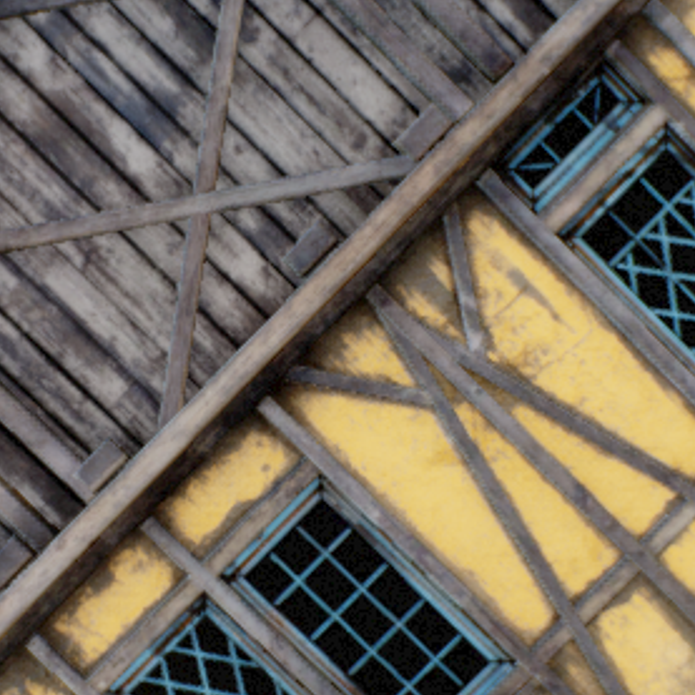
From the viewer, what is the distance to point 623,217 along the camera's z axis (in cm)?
399

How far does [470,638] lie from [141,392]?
196 centimetres

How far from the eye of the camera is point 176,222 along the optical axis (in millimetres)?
3420

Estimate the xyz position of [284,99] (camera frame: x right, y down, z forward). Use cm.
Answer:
(-29, -104, 350)

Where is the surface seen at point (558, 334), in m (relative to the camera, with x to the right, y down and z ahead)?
(0.95, -0.04, 3.95)

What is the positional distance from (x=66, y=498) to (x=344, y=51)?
2.26m

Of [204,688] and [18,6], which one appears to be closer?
[18,6]

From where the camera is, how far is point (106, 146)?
11.1 feet

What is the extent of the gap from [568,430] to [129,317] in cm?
211

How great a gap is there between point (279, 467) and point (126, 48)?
1.96 metres

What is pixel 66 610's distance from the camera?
3.58 metres

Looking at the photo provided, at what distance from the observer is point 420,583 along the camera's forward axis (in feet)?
12.6

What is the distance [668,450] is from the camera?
403cm

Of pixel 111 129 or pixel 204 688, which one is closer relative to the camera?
pixel 111 129

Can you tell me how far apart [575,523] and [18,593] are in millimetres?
2594

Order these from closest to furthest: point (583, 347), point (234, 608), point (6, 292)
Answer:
point (6, 292)
point (234, 608)
point (583, 347)

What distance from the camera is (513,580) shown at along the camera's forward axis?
3.91 m

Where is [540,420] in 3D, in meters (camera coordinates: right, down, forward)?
(0.88, 0.36, 3.93)

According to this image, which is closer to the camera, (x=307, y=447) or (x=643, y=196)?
(x=307, y=447)

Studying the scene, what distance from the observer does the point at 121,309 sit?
133 inches

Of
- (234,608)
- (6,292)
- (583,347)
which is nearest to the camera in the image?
(6,292)

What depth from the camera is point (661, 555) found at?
4.02m

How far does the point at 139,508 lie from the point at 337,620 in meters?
1.09
